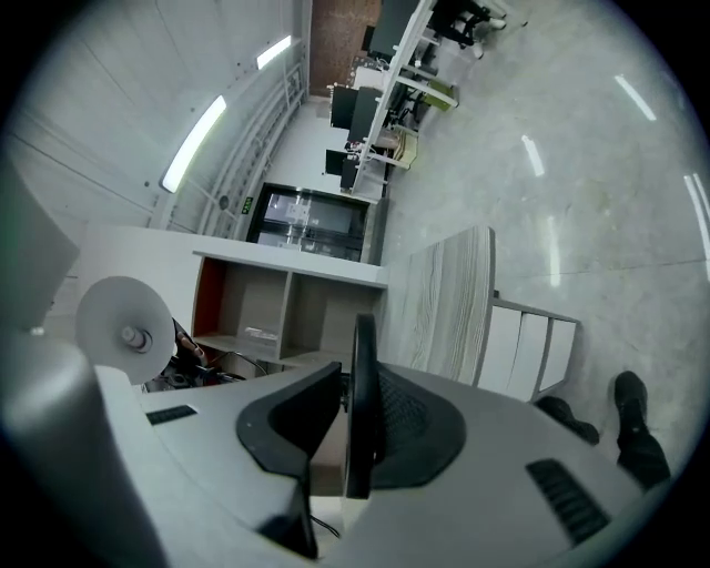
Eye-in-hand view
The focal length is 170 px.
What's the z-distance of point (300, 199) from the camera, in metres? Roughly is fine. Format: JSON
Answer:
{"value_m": 3.20}
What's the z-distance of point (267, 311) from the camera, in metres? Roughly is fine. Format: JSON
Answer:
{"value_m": 0.54}
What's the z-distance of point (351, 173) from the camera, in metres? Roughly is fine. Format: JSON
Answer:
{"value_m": 2.64}
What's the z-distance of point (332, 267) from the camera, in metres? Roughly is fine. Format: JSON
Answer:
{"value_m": 0.60}
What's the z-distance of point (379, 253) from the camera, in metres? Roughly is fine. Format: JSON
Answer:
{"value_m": 3.04}
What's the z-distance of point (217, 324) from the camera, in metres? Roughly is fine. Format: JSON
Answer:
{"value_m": 0.50}
